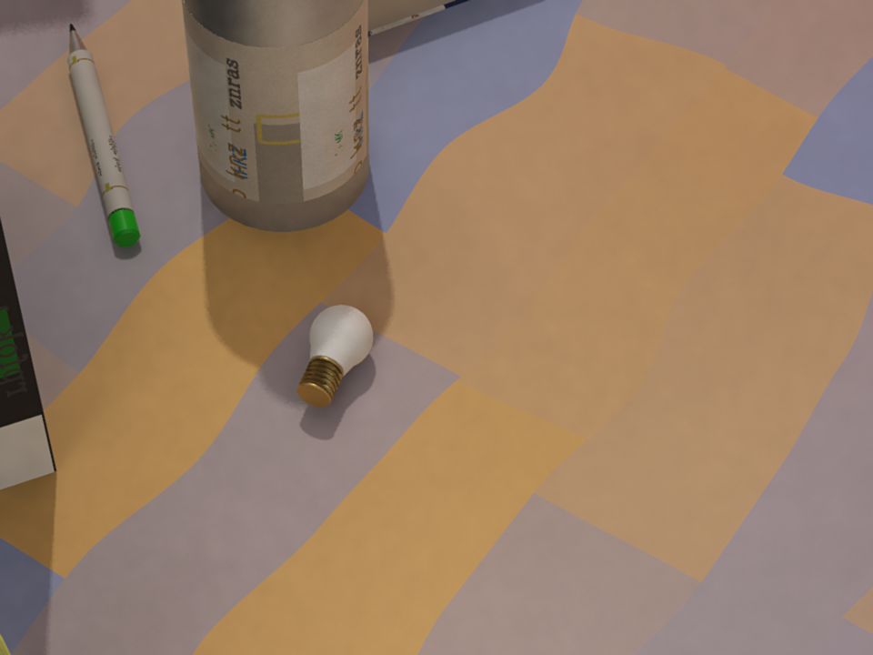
1. How wide does the bulb measure? Give it in cm.
1.6 centimetres
2. What depth does the camera see the pen at? Give it in cm.
75.0 centimetres
3. How long is the bulb in reality? Give it in cm.
3.4 centimetres
4. Let me know the depth of the bulb. Give it in cm.
68.9 centimetres
